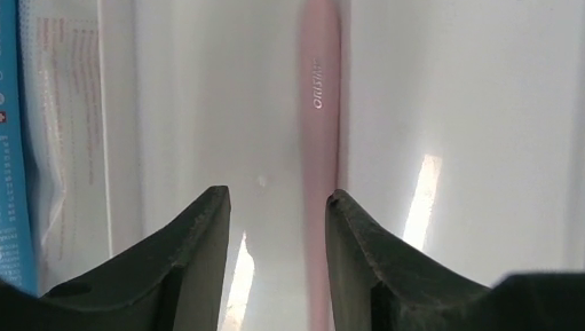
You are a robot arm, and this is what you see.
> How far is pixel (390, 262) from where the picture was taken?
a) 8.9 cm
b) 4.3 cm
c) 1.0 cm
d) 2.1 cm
a)
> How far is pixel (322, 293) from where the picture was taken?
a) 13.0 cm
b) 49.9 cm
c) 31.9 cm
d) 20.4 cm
d)
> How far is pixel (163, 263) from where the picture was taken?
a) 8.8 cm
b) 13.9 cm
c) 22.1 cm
a)
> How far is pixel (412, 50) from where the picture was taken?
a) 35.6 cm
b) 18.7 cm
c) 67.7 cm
b)
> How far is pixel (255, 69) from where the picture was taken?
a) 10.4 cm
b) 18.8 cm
b)
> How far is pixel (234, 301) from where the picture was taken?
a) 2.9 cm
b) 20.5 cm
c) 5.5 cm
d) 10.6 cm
b)
